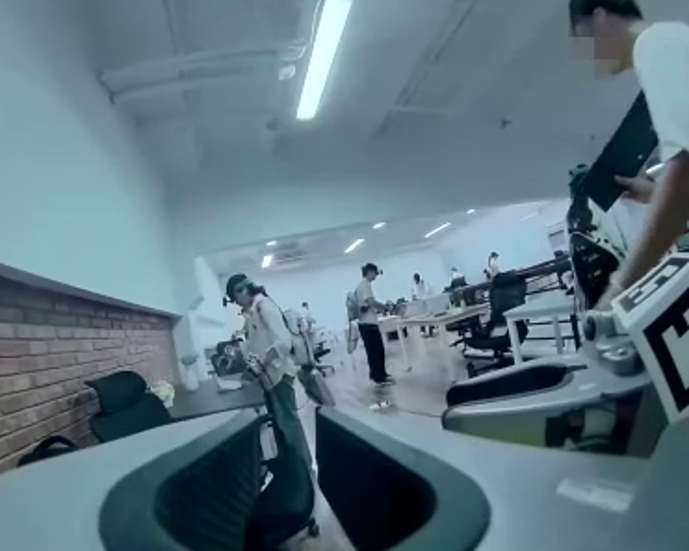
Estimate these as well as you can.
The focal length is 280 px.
Question: What's the camera depth reading for the spot at pixel <283, 197>, in m? Answer in a sentence.
Answer: The spot at pixel <283, 197> sits about 3.19 m away.

Question: Looking at this photo, what's the depth of the spot at pixel <164, 232>, in m? Answer in a sentence.
Answer: Its depth is about 2.33 m.

Question: From the spot at pixel <454, 184>, how far is the spot at pixel <156, 425>, in m? Tell me briefly.
Answer: Best guess: 4.37 m.

Question: I need to know which is nearer the camera, the spot at pixel <156, 425> or the spot at pixel <454, 184>. Answer in a sentence.
Answer: That would be the spot at pixel <156, 425>.

Question: Please tell me the depth of the spot at pixel <273, 143> as seen from the camera. Measure in m. Tell me briefly.
Answer: Looks like 3.13 m.

Question: Of the two, the spot at pixel <422, 210> and the spot at pixel <130, 368>, which one is farther back? Answer in a sentence.
Answer: It would be the spot at pixel <422, 210>.

